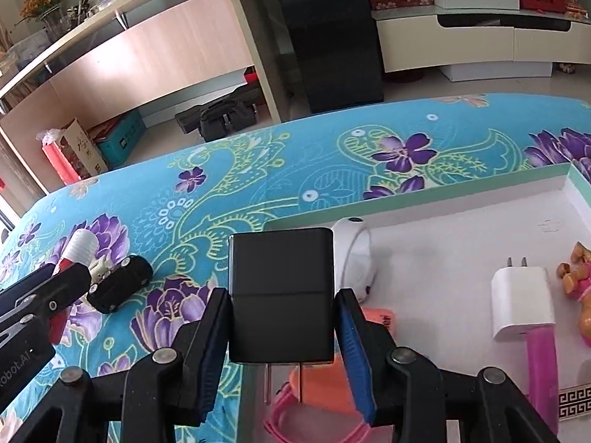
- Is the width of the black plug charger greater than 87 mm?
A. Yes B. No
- B
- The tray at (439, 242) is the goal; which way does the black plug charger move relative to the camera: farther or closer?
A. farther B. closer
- A
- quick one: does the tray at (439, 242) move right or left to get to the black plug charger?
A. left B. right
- A
